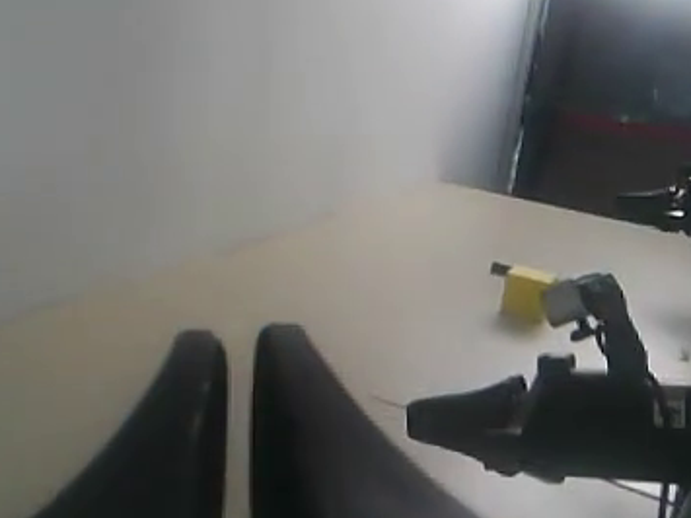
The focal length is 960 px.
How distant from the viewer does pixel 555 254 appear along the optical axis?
1.656 meters

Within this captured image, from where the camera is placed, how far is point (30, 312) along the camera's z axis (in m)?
1.070

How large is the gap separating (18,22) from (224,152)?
0.439 metres

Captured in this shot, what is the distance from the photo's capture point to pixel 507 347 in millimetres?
1202

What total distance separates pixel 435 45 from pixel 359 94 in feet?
0.957

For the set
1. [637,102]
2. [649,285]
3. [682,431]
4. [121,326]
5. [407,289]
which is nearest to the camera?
[682,431]

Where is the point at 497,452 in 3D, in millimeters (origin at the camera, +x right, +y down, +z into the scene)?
(80, 103, 537)

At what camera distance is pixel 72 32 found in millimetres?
999

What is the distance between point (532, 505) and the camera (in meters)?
0.847

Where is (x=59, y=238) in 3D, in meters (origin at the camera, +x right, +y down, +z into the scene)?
(-0.329, -0.022, 1.078)

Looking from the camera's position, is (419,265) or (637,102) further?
(637,102)

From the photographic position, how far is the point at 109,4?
40.85 inches

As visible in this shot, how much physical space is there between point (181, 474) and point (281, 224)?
4.738 feet

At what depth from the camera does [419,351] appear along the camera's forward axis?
45.24 inches

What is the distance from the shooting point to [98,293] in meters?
1.167

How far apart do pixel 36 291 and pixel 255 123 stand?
0.445 metres

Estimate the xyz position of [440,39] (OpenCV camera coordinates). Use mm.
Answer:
(184, -424, 1861)

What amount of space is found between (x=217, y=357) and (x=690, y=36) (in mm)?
2634

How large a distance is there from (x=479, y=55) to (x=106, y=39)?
117.2cm

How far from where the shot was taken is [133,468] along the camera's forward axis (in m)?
0.082

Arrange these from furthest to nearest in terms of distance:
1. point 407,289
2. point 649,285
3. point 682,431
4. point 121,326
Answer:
point 649,285 > point 407,289 > point 121,326 > point 682,431

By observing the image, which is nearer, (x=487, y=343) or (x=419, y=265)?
(x=487, y=343)

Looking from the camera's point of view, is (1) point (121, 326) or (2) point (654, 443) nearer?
(2) point (654, 443)
